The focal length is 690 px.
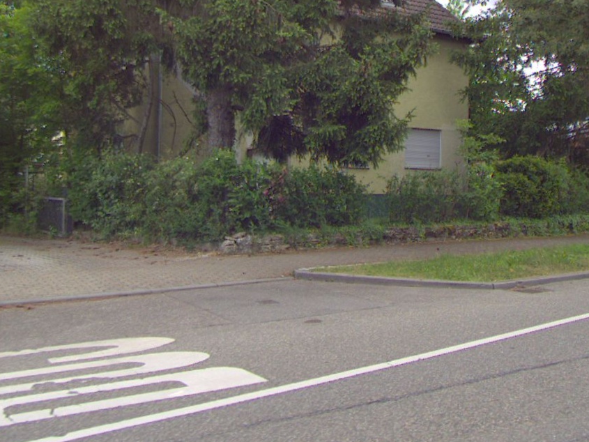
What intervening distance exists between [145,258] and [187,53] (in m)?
3.57

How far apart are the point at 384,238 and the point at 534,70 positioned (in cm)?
796

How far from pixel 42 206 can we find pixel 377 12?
35.9 feet

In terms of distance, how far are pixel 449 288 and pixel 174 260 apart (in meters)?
4.49

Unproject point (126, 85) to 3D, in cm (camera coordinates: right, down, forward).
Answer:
(-405, -313, 1620)

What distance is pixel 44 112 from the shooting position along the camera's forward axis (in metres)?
18.1

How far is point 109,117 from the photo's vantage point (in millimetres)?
17640

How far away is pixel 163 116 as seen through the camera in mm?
19933

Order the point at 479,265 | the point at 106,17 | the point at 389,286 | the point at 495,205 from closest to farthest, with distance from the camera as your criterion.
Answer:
the point at 389,286 < the point at 479,265 < the point at 106,17 < the point at 495,205

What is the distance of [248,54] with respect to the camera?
13.0 m

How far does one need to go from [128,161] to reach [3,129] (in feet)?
33.7

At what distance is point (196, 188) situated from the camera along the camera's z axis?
12.9 meters

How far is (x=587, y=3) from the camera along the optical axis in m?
11.9

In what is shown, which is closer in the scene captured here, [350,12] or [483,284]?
[483,284]

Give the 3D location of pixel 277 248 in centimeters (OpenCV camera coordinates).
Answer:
(-32, 47, 1253)

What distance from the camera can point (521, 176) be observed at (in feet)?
54.3

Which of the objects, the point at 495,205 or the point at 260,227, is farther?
the point at 495,205

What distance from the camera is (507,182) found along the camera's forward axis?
1645 centimetres

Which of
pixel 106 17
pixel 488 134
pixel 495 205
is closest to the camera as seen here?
pixel 106 17

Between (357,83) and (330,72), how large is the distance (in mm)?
1034

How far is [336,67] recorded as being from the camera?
43.9 feet

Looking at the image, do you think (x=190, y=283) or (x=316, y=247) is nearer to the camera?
(x=190, y=283)

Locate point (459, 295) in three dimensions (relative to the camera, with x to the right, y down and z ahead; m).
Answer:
(2.10, 0.90, 8.98)
